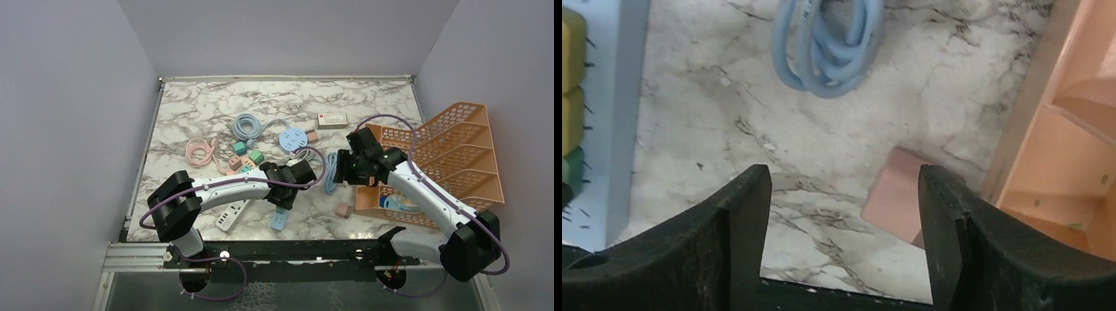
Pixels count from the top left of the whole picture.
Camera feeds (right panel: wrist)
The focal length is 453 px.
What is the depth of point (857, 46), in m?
0.21
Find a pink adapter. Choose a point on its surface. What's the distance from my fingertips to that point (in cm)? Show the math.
Where the fingertips would meet: pixel (845, 173), depth ≈ 14.9 cm
Pink adapter: pixel (895, 198), depth ≈ 23.6 cm
Ahead = object depth − fingertip depth = 23.6 − 14.9 = 8.7 cm
Right of the fingertips ≈ 2.2 cm
Down from the fingertips ≈ 2.4 cm
Distance = √(ahead² + right² + down²) = √(8.7² + 2.2² + 2.4²) = 9.3 cm
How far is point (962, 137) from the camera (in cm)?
24.0
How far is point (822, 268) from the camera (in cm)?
30.6
